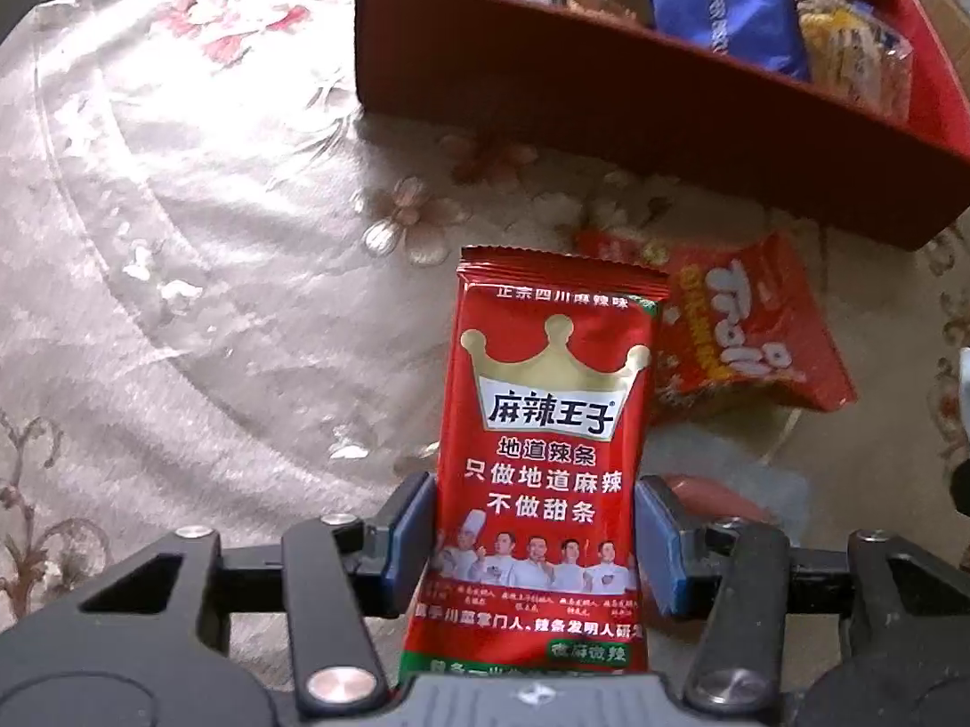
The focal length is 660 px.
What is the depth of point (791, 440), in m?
0.233
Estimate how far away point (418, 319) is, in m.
0.222
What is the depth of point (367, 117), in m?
0.258
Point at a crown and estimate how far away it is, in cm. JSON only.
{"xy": [552, 369], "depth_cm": 15.7}
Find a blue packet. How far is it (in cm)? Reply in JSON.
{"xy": [730, 0], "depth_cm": 26.4}
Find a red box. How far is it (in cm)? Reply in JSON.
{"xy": [442, 52], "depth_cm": 23.0}
